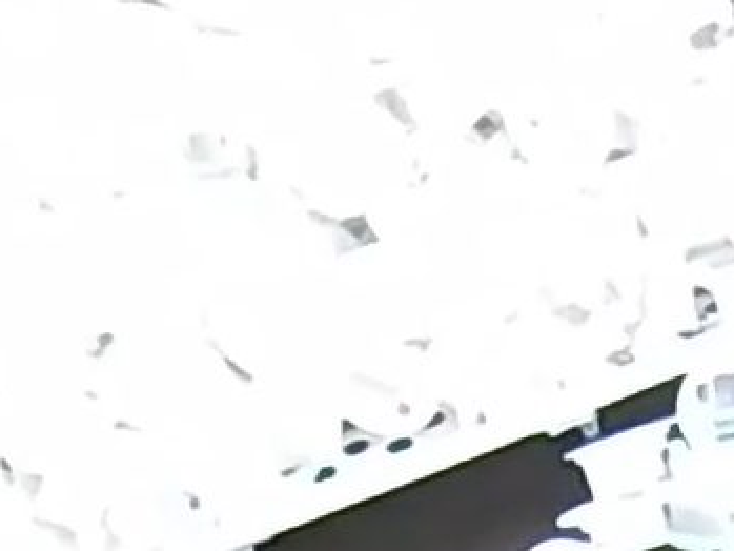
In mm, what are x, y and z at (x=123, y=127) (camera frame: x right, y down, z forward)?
(-68, -41, 415)

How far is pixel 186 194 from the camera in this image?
1.361 feet

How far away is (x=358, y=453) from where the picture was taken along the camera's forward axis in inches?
15.81

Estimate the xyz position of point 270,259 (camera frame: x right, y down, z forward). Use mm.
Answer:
(-27, -4, 409)

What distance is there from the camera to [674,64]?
1.339 ft

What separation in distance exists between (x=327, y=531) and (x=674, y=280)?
128 millimetres

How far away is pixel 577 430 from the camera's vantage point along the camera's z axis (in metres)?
0.41

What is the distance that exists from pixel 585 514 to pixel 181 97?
0.16 m

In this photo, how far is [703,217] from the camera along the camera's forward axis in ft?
1.33

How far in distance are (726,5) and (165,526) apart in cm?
21.4

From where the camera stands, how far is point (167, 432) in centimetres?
39.2

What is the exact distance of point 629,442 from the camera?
1.293ft

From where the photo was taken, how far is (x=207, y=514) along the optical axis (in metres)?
0.39

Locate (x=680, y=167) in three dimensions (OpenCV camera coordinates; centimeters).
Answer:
(9.0, -3.1, 40.7)

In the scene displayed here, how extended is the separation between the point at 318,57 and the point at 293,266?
6.0cm

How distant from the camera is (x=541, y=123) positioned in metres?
0.41

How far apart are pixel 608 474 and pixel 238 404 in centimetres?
10.3

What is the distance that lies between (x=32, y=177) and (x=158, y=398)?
0.237ft
